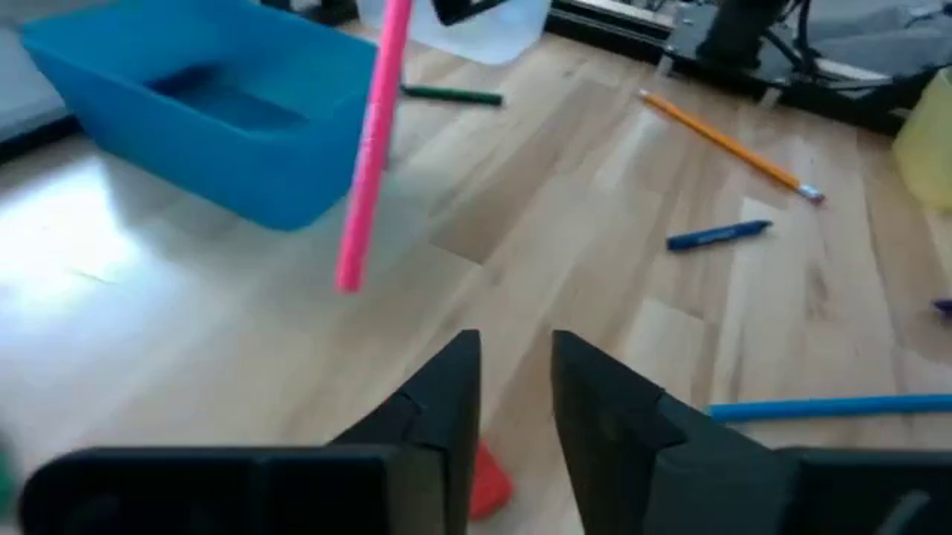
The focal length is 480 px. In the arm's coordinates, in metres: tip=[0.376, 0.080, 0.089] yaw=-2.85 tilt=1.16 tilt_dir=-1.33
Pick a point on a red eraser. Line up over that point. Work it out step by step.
Red eraser: at (488, 479)
Spot straight below the gripper: (476, 522)
Error right in the picture ≈ 0.003 m
Error up in the picture ≈ 0.015 m
Picture right, in the arm's axes = (cos(yaw), sin(yaw)) = (cos(-2.85), sin(-2.85)) = (-0.958, -0.287)
Picture up, in the arm's axes = (-sin(yaw), cos(yaw)) = (0.287, -0.958)
Move = error right · picture right + error up · picture up = 0.003 · (-0.958, -0.287) + 0.015 · (0.287, -0.958) = (0.001, -0.015) m
Goal = tip + move = (0.376, 0.080) + (0.001, -0.015) = (0.377, 0.065) m
Length of the move = √(0.001² + (-0.015)²) = 0.015 m
Lined up before moving (within 0.02 m)? 0.015 < 0.02, so yes
